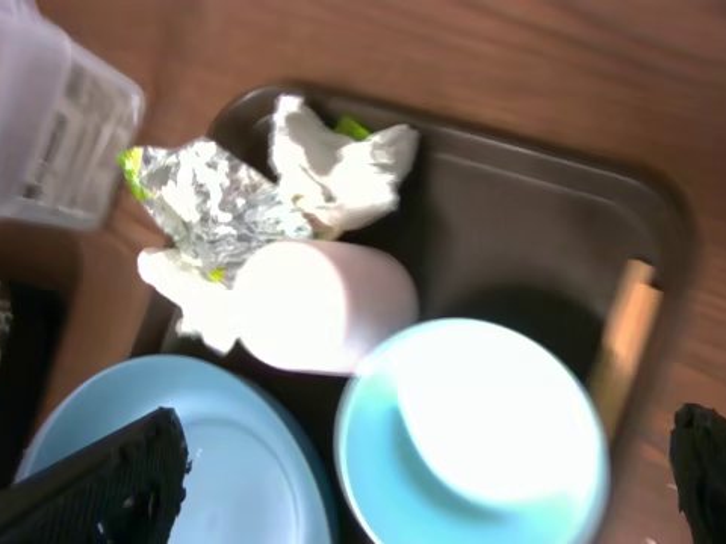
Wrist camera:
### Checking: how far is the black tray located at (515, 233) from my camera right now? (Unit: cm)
Roughly 27.8 cm

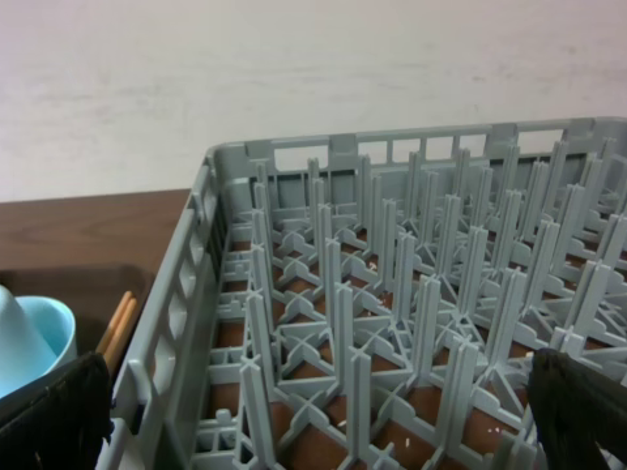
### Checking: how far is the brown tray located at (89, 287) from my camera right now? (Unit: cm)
Roughly 41.2 cm

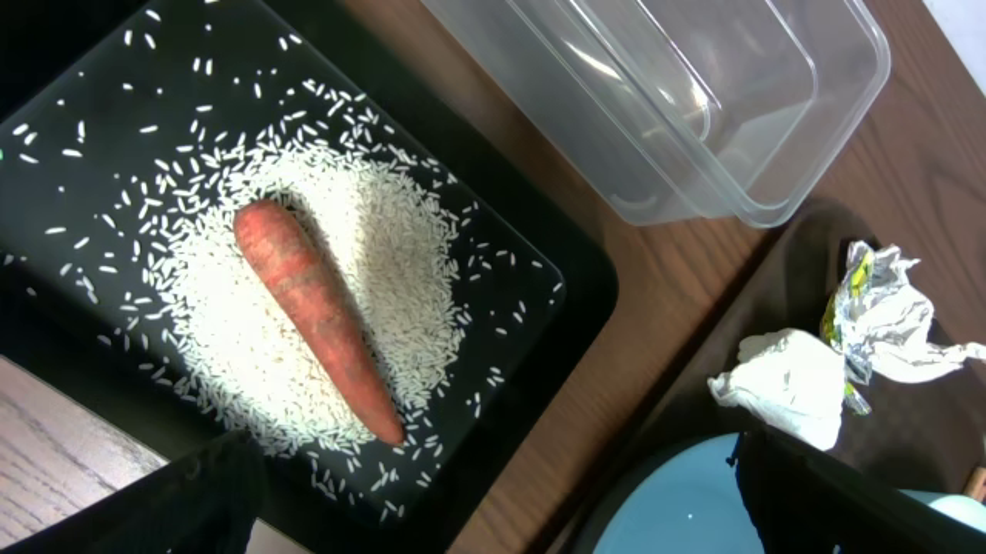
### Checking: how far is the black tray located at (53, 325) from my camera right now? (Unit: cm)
Roughly 20.8 cm

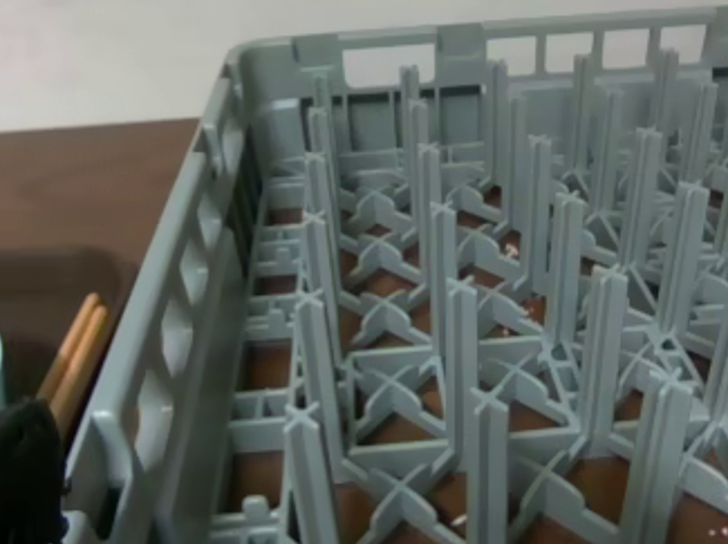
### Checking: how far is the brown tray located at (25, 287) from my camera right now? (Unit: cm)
Roughly 41.3 cm

